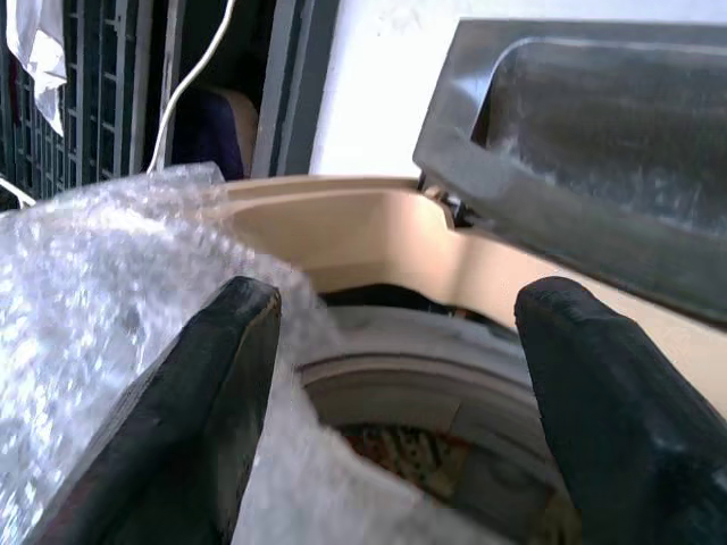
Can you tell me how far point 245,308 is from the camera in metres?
0.081

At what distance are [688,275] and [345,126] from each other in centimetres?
56.2

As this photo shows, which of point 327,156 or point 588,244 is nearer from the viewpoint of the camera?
point 588,244

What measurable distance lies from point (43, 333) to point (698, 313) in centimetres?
35.2

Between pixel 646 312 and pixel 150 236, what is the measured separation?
317 mm

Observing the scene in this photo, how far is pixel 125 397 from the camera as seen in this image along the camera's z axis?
0.063 metres

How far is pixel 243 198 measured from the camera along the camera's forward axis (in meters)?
0.310

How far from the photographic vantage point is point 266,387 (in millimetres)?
92

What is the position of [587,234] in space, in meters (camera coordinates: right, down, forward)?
(0.166, -0.021, 0.343)

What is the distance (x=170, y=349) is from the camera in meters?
0.070

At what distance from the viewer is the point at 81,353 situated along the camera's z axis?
0.452 feet

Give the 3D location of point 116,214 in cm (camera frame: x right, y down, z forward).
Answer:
(-10.4, -2.1, 19.5)

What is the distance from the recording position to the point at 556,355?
8.4 centimetres

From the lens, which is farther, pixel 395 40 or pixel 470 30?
pixel 395 40

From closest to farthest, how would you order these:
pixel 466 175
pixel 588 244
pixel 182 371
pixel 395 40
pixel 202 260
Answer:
pixel 182 371, pixel 202 260, pixel 588 244, pixel 466 175, pixel 395 40

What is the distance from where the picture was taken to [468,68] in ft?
1.424

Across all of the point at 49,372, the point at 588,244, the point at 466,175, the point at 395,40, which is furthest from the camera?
the point at 395,40

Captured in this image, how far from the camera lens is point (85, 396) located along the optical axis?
127 millimetres

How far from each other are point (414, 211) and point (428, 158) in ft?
0.186

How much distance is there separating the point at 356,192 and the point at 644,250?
216mm

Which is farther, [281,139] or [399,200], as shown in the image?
[281,139]

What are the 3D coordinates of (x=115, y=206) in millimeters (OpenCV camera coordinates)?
(-107, -25, 199)

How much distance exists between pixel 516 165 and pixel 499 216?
44 millimetres
